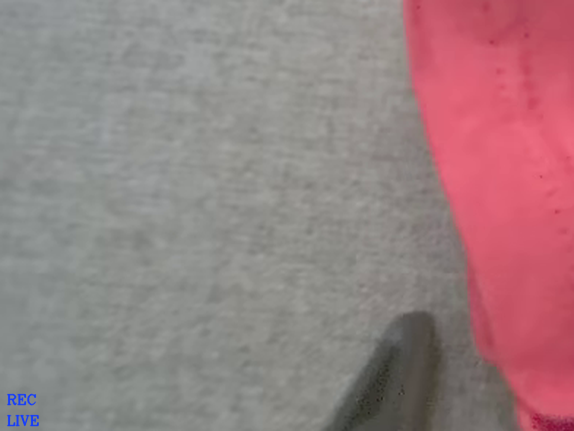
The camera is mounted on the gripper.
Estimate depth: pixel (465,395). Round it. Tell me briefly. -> It's roughly 4 inches from the lens.
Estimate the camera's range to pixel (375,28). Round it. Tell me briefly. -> About 5 inches.
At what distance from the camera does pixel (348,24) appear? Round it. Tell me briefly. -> About 5 inches.
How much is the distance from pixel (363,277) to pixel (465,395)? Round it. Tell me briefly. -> About 1 inch apart.
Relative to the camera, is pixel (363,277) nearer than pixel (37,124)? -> yes
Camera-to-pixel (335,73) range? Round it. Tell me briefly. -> Approximately 5 inches.
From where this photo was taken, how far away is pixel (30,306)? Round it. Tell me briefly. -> Depth: 4 inches.
